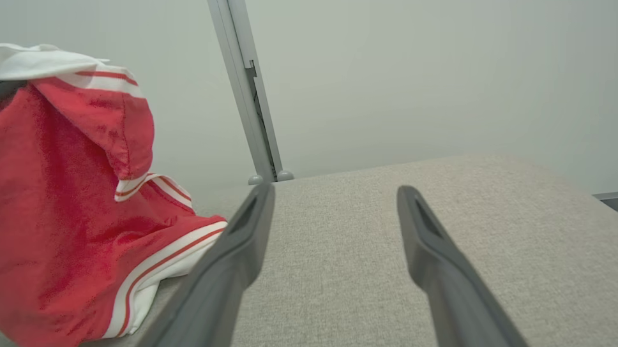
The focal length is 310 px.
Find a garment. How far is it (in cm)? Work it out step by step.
Position in the image: (89, 228)
Opposite edges: (82, 56), (111, 336)
Apparent size = sqrt((111 - 82)**2 + (336 - 56)**2) = 281 px
Physical size ~ 19.9 cm
Distance from the camera = focal length * physical size / apparent size = 310 * 19.9 / 281 = 22.0 cm
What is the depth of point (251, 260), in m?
0.081
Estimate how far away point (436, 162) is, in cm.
44.3
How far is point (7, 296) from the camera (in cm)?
18.8
